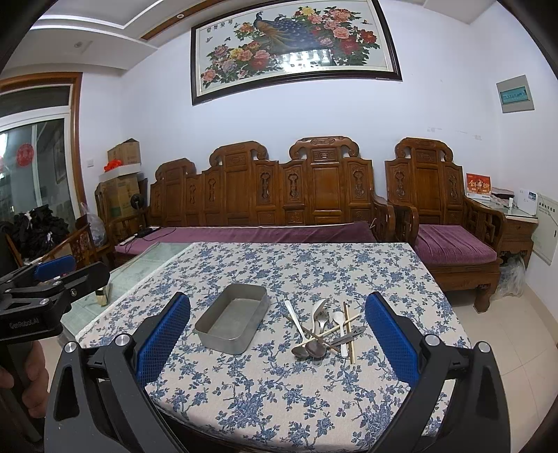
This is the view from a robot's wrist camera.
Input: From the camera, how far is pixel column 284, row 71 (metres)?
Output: about 1.35m
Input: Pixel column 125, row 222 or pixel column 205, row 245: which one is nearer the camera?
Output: pixel column 205, row 245
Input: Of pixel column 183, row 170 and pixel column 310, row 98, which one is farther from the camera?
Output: pixel column 183, row 170
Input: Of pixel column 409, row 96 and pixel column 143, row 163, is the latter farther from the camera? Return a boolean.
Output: true
